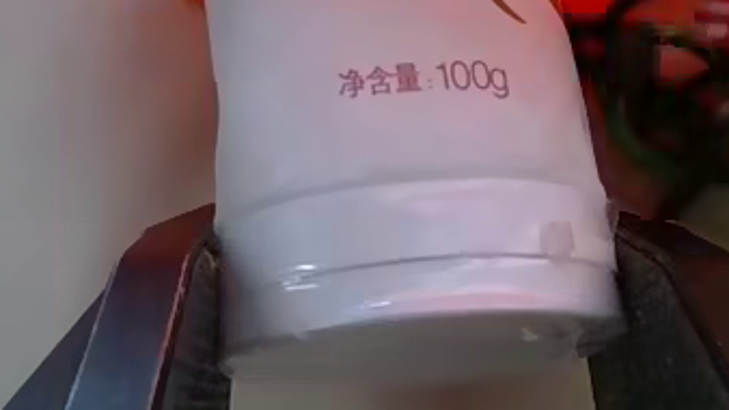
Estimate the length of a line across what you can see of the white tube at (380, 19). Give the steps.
Actual size ≈ 3.9 cm
Endpoints: (210, 32), (556, 7)
Size in pixels = √((556 - 210)² + (32 - 7)²) = 347 px
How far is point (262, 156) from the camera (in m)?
0.085
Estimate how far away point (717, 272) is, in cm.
7.6
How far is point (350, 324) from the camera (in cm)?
7.3
